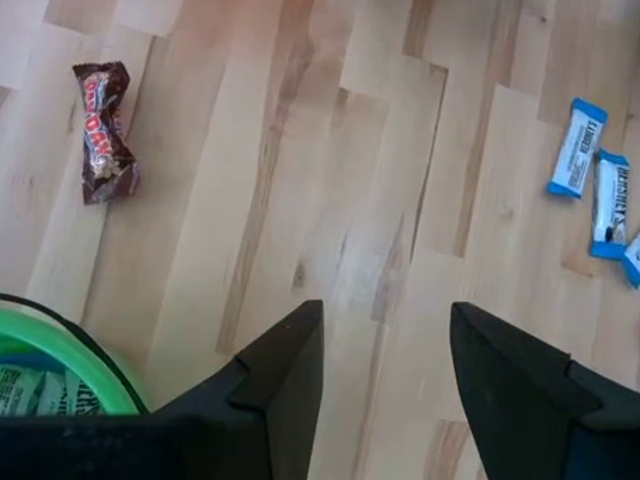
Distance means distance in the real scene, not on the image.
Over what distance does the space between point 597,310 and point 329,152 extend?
26.6cm

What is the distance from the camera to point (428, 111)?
371 mm

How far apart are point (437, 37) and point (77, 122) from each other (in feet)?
0.95

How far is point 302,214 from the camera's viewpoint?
350 millimetres

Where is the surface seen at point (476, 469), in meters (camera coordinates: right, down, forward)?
(0.124, 0.181, 0.349)

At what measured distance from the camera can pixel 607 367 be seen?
0.37 m

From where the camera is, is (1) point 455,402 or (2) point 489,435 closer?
(2) point 489,435

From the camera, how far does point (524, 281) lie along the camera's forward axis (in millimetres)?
369

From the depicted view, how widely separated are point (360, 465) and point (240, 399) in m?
0.32

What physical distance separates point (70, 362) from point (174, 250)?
5.75 inches

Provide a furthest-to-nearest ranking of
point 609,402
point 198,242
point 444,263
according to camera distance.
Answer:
point 444,263 > point 198,242 > point 609,402

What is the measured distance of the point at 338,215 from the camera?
35.3 centimetres

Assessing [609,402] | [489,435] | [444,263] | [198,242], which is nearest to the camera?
[609,402]

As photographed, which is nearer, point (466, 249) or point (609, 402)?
point (609, 402)

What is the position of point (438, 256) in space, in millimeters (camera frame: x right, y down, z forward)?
(96, 13, 361)

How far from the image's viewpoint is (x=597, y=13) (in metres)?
0.40

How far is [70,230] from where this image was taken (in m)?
0.33

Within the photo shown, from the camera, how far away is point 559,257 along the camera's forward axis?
375 millimetres

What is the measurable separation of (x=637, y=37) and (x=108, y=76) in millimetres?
458

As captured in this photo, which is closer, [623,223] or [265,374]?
[265,374]

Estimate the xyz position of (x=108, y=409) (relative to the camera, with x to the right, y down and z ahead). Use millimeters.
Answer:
(-89, 71, 196)

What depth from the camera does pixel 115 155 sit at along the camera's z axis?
12.26 inches

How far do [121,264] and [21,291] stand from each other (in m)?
0.07
